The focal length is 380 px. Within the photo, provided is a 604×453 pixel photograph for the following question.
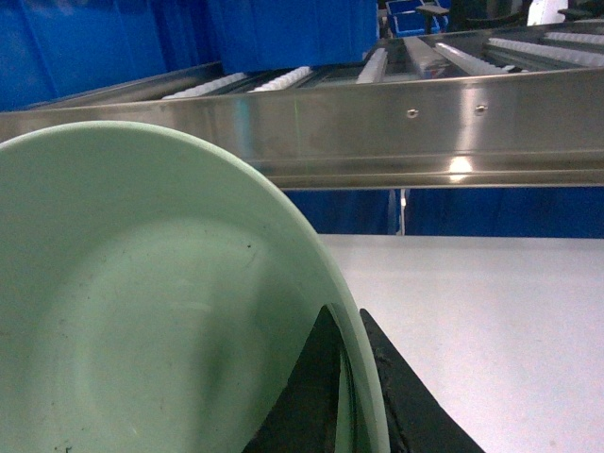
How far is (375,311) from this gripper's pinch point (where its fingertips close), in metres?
0.27

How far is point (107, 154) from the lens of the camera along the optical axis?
0.09m

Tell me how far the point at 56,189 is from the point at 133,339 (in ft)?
0.17

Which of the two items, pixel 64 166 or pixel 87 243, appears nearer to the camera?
pixel 64 166

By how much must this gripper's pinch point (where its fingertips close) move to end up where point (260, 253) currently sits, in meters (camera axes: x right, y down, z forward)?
(-0.022, -0.018, 0.003)

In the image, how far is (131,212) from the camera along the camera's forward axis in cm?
10.8

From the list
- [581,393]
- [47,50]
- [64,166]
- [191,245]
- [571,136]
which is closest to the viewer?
[64,166]

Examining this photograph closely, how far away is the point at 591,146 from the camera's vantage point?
332 millimetres

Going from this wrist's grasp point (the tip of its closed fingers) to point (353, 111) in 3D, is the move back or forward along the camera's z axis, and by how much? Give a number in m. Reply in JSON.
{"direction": "forward", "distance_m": 0.246}

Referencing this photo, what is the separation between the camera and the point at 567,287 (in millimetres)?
363

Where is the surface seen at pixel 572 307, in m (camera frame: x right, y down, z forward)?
(0.241, 0.065, 0.344)

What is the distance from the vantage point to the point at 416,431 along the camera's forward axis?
0.201ft

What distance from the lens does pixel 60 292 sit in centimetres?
12.1

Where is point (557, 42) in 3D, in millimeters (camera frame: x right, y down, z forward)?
(631, -490, 952)

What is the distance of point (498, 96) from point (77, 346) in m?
0.35

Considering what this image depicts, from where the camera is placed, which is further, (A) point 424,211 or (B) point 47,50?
(A) point 424,211

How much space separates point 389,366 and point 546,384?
0.936ft

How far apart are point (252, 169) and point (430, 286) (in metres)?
0.34

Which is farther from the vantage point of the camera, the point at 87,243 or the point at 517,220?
the point at 517,220

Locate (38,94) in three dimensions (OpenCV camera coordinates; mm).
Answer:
(-374, -196, 521)

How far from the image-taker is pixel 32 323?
120 millimetres

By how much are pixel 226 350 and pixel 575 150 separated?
363 millimetres

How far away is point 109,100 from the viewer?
568 millimetres

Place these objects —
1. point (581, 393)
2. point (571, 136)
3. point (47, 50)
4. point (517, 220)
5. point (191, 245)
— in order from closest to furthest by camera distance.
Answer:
1. point (191, 245)
2. point (581, 393)
3. point (571, 136)
4. point (47, 50)
5. point (517, 220)

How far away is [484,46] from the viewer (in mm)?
1101

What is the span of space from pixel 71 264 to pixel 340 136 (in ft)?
0.94

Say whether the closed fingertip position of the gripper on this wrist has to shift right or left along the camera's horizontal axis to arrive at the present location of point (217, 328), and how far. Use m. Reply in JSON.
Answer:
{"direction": "left", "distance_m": 0.037}
